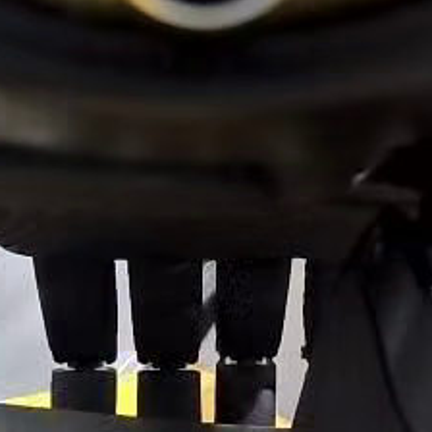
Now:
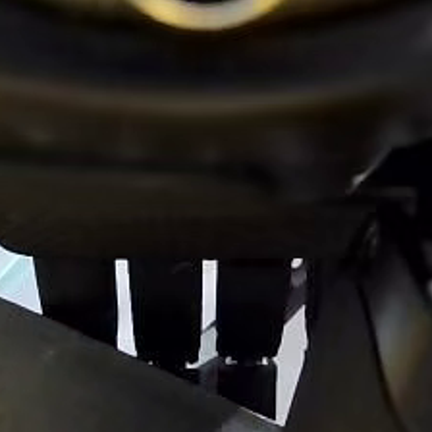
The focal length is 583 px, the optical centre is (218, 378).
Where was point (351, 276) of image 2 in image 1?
on the gripper
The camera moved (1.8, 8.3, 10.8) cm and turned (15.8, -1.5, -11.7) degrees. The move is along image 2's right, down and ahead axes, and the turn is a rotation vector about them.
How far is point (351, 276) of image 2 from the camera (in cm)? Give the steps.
Same point in image 1: it moves with the camera, so can't triangulate
Depth ≈ 6.2 cm
